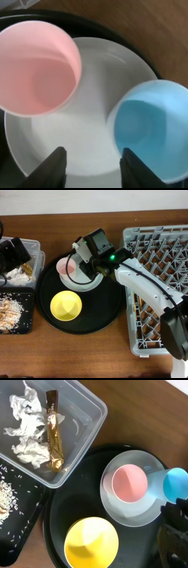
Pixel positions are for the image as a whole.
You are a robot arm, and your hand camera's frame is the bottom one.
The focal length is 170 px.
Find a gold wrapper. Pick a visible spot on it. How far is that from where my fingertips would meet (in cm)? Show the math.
Where the fingertips would meet: pixel (75, 534), depth ≈ 9.5 cm
Gold wrapper: pixel (54, 432), depth ≈ 34.7 cm
Ahead = object depth - fingertip depth = 34.7 - 9.5 = 25.2 cm
Right of the fingertips ≈ -4.5 cm
Down from the fingertips ≈ -11.9 cm
Straight-line distance = √(ahead² + right² + down²) = √(25.2² + (-4.5)² + (-11.9)²) = 28.2 cm
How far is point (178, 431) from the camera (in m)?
0.477
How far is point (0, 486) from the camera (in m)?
0.355
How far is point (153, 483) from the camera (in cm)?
37.7
